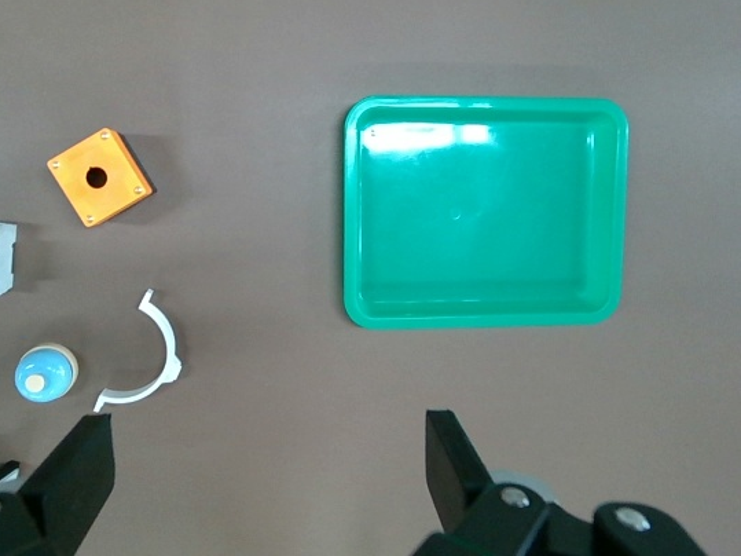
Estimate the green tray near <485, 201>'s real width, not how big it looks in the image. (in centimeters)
Just about 32.9 centimeters.
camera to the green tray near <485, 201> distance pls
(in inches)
25.0 inches or so.
